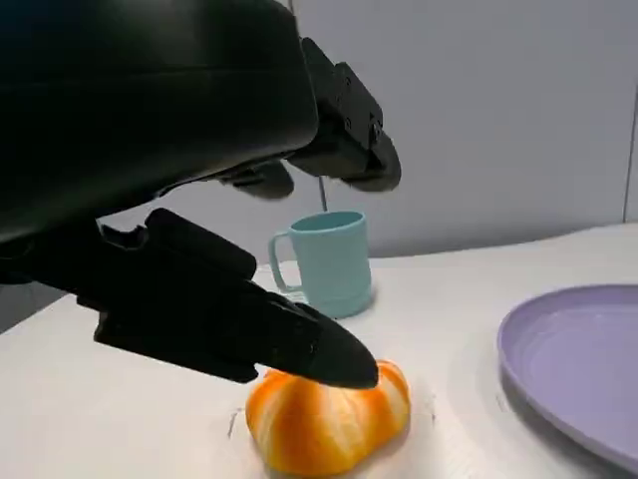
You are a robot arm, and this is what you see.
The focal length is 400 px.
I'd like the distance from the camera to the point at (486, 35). 40.8 centimetres.
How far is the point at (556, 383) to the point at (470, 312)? 10.0 centimetres.
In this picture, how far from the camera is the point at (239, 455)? 23.6 centimetres.
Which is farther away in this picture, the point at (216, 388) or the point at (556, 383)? The point at (216, 388).
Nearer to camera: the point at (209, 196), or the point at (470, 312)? The point at (470, 312).
